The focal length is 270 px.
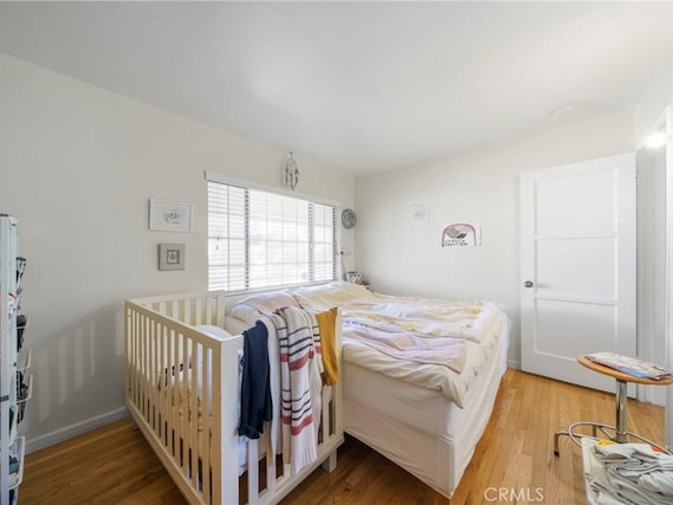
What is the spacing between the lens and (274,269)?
3.29 meters

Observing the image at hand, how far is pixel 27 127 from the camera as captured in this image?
1.67m

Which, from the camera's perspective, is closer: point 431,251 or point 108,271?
point 108,271

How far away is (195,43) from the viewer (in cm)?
157

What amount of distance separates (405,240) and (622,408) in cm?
256

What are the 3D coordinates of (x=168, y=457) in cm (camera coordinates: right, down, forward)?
(-91, 110, 142)

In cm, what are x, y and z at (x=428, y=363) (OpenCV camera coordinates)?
(48, 58, 147)

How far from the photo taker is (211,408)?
46.2 inches

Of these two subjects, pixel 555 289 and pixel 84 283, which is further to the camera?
pixel 555 289

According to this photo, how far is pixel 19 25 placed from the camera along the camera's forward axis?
4.56 feet

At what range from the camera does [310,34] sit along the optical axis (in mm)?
1540

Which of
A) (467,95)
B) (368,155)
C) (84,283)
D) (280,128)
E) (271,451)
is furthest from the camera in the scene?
(368,155)

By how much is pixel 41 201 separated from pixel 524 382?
4247mm

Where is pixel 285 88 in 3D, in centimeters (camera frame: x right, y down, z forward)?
(-39, -123, 203)

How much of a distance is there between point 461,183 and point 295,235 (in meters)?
2.17

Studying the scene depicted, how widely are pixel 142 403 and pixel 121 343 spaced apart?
57cm

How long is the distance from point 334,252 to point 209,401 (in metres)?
3.09

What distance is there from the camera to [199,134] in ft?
8.20

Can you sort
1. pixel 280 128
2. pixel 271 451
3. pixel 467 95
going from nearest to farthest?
pixel 271 451 < pixel 467 95 < pixel 280 128

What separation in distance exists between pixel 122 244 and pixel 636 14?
353cm

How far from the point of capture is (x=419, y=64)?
1836 millimetres

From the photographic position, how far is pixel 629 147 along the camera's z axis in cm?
260

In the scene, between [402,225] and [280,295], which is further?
[402,225]
